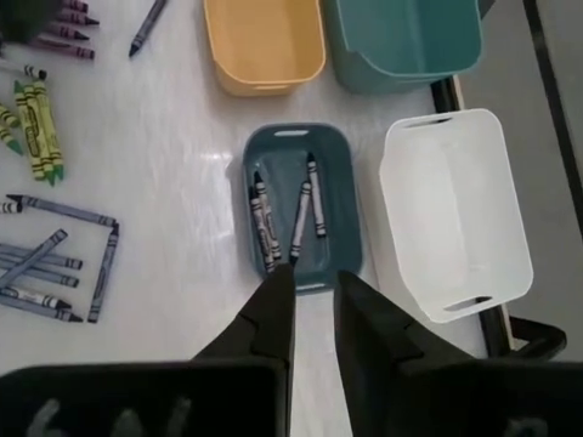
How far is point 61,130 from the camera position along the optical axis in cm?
35.5

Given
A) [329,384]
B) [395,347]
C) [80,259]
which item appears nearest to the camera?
[395,347]

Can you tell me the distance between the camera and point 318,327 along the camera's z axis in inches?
15.62

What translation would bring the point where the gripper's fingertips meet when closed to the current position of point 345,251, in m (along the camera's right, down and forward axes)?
(0.044, 0.013, 0.268)

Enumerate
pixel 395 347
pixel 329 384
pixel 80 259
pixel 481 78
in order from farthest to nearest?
pixel 481 78
pixel 329 384
pixel 80 259
pixel 395 347

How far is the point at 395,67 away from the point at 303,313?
0.997 ft

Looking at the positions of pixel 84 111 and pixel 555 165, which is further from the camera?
pixel 555 165

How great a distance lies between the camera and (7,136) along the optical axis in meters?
0.34

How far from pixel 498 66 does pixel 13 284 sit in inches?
69.38

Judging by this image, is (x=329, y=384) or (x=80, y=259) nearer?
(x=80, y=259)

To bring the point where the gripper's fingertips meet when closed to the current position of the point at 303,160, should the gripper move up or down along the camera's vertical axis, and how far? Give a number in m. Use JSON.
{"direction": "up", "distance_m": 0.080}

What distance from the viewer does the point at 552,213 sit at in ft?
5.03

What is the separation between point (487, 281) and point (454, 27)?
277 mm

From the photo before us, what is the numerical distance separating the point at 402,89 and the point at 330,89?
7.8cm

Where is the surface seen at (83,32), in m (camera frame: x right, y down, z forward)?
(-0.200, -0.178, 0.367)

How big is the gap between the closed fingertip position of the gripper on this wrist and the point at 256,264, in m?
0.28

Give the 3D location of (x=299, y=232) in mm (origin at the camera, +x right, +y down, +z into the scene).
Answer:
(7, 14, 400)

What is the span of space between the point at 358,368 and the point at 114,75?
1.267ft

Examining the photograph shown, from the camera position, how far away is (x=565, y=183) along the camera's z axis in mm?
1580

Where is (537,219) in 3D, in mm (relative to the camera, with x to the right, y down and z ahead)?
(925, 3, 1507)

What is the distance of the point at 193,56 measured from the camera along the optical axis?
0.40 meters

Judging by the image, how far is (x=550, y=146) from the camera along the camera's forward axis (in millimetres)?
1589

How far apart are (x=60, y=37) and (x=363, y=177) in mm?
326

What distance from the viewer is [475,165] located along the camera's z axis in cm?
40.3

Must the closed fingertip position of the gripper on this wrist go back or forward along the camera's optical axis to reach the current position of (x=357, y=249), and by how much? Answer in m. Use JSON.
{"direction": "forward", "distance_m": 0.251}

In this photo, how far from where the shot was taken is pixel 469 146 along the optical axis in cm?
42.6
